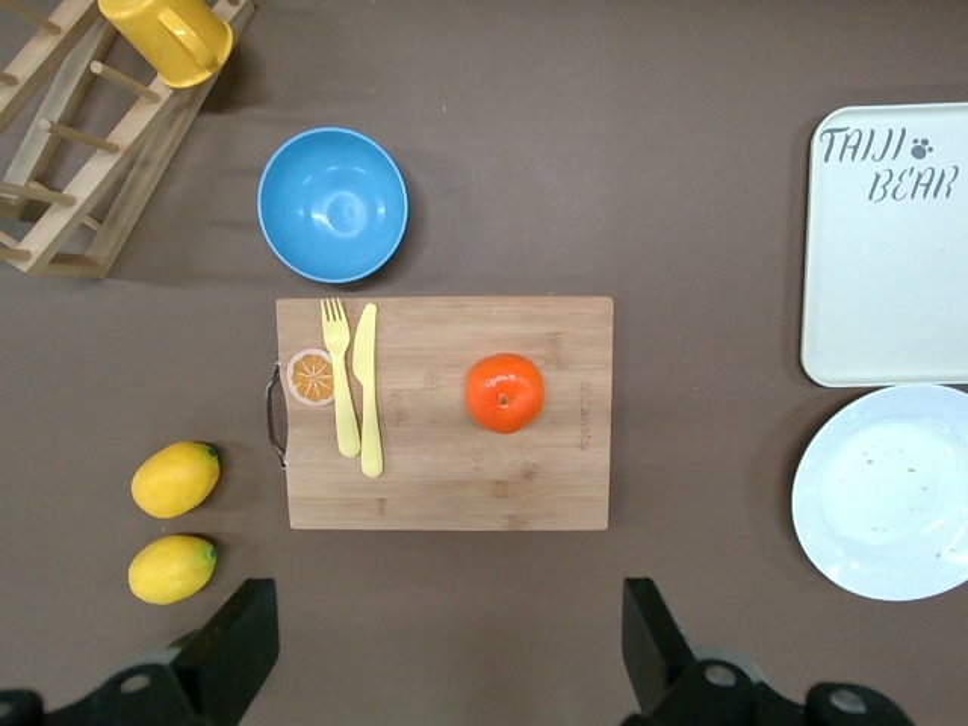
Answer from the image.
Does the white plate at (882, 475) fall inside the left half of the frame? -> no
Would the right arm have the shorter reach to the white plate at (882, 475), if arms stood at the photo's left and right edges? -> yes
